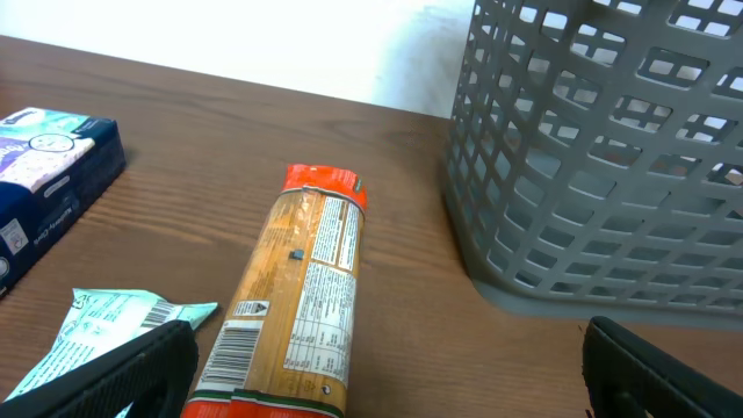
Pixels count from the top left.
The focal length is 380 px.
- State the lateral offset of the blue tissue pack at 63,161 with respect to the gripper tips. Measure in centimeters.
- From here, 23.2 cm to the left.
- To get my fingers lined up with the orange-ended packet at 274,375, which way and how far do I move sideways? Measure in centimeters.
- Looks like 5.4 cm to the left.
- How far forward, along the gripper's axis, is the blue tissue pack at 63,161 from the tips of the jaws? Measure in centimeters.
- The blue tissue pack at 63,161 is 19.5 cm ahead.
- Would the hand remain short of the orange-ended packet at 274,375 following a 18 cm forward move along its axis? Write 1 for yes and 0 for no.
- 0
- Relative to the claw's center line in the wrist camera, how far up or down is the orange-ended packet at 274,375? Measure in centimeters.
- Just 10.0 cm down.
